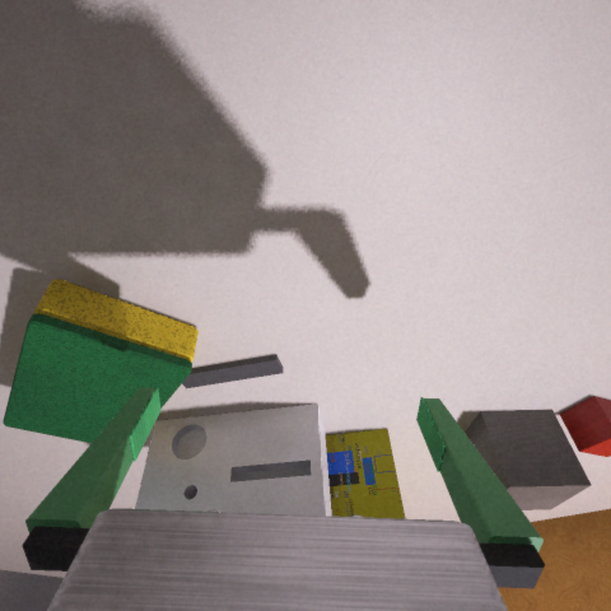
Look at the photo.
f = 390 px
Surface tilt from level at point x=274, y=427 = 90°
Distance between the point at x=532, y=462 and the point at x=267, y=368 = 18.8 centimeters
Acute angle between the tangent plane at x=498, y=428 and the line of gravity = 0°
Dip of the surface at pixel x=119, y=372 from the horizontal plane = 0°
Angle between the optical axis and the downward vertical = 47°
